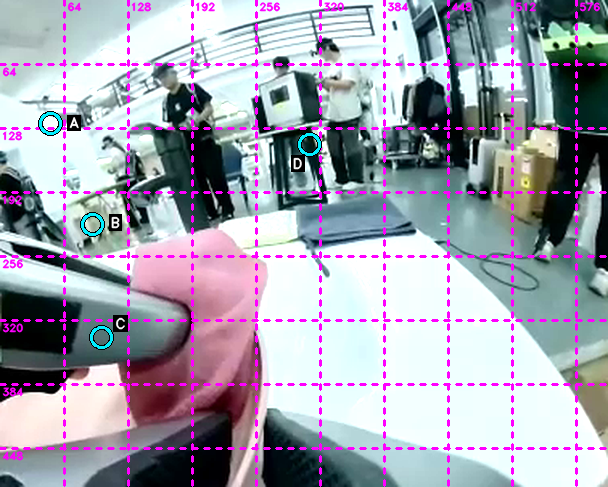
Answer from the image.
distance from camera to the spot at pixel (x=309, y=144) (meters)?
2.264
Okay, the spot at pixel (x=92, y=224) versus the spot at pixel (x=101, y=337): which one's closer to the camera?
spot at pixel (x=101, y=337)
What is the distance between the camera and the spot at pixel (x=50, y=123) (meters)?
2.587
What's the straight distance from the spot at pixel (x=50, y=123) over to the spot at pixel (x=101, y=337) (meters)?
5.175
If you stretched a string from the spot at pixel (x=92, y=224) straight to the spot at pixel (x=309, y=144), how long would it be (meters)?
3.265
